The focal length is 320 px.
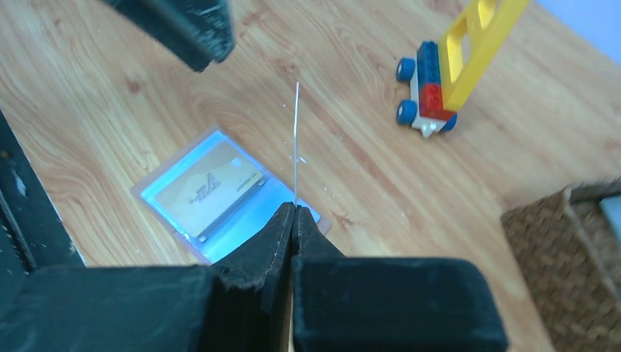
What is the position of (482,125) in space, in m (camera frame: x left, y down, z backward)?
(-0.214, -0.060, -0.380)

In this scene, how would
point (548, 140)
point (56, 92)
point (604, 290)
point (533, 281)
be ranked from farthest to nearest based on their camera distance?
point (548, 140)
point (56, 92)
point (533, 281)
point (604, 290)

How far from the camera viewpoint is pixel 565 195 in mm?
259

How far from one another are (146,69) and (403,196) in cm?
31.0

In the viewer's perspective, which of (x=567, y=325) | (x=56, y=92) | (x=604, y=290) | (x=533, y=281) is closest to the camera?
(x=604, y=290)

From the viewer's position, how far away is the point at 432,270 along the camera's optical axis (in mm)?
33

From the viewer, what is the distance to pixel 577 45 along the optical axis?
47.1 centimetres

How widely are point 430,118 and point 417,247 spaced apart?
0.136 metres

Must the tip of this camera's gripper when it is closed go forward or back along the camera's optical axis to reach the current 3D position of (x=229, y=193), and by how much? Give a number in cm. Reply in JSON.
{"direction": "forward", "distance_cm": 14.1}

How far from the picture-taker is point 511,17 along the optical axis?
0.806ft

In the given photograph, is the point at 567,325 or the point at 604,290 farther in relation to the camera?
the point at 567,325

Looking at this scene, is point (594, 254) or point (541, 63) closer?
point (594, 254)

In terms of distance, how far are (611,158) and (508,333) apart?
275 mm

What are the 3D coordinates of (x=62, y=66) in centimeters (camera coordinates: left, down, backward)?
(26.2, -11.5, -33.3)

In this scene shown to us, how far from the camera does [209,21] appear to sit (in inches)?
5.48

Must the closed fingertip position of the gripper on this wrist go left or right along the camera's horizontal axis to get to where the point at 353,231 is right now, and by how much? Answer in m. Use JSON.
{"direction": "right", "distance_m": 0.050}

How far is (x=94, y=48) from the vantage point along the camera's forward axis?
0.348m

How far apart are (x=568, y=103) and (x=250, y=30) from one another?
1.411 ft

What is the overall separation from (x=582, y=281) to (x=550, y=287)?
32 mm

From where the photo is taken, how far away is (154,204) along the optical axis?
0.275 m

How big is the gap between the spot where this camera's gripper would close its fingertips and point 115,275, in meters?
0.117

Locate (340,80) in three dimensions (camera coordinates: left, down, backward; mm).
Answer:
(-40, -113, -378)

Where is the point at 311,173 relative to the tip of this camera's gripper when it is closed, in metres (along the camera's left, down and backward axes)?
(-0.010, -0.019, -0.171)

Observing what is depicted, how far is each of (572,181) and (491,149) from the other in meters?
0.101

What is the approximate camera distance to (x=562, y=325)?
10.56 inches

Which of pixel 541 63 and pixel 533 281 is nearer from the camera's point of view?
pixel 533 281

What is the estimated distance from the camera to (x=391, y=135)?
1.163 feet
